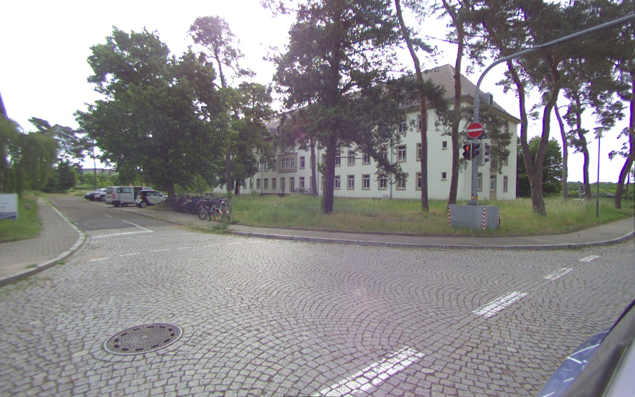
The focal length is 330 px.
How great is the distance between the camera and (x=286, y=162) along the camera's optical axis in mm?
62125

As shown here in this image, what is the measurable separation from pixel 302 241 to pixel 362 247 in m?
2.01

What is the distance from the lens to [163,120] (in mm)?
21524

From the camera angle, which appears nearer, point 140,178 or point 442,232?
point 442,232

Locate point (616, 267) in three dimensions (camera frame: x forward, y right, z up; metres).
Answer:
(6.83, 6.32, -1.46)

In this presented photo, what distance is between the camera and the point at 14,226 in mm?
10682

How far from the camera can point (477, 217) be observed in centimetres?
1242

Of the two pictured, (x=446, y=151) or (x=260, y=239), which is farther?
(x=446, y=151)

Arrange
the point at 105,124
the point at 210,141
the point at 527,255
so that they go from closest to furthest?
the point at 527,255
the point at 105,124
the point at 210,141

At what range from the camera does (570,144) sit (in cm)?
2654

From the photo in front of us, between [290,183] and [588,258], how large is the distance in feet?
178

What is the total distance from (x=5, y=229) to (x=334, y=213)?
13036mm

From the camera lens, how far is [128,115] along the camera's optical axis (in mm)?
23655

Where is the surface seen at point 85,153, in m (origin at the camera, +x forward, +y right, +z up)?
(77.06, -53.50, 9.30)

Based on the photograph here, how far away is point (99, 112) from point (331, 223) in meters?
17.6

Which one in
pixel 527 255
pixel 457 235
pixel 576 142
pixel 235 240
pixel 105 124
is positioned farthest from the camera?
pixel 576 142

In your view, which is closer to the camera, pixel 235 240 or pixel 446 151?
pixel 235 240

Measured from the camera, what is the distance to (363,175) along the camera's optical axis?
47522 millimetres

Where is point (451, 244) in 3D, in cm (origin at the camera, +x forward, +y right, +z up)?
(1009, 424, -146)

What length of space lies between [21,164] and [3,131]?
2.67 meters

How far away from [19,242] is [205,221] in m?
7.18

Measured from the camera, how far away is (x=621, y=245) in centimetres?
1080

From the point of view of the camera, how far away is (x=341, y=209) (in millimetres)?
19194
